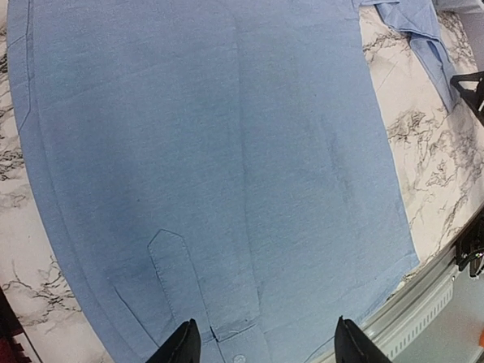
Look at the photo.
Query: sideways move needed to align with the blue cloth at 208,154?
Result: left: 46 mm
Query: In the camera on the hand, the blue cloth at 208,154 is how much up or down from the gripper center line?
Result: up: 26 mm
Query: how far forward must the claw go to be level with the blue cloth at 208,154
Result: 144 mm
